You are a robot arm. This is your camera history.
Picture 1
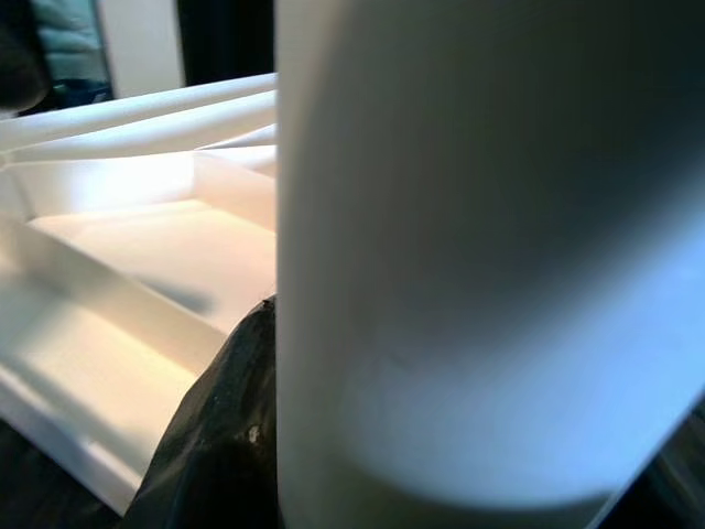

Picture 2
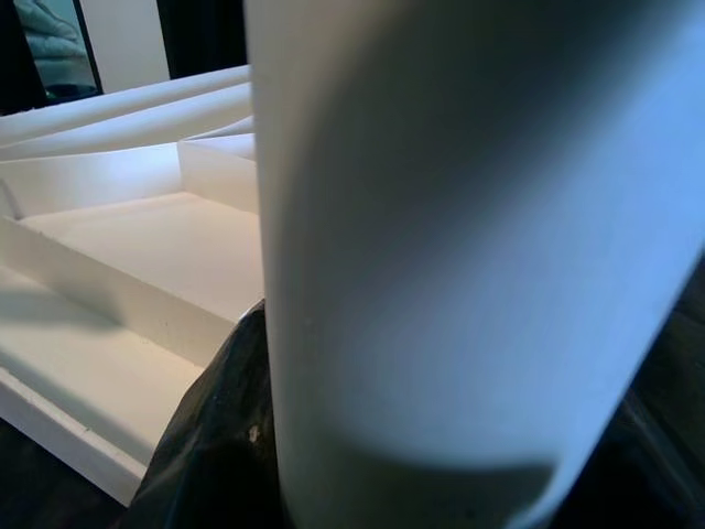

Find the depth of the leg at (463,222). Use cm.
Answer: about 5.3cm
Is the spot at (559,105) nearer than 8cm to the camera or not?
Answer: yes
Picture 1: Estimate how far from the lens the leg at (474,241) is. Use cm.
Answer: about 5.2cm
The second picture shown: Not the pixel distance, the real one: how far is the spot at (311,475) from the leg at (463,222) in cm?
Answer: about 4.0cm
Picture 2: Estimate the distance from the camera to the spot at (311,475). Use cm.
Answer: about 6.1cm
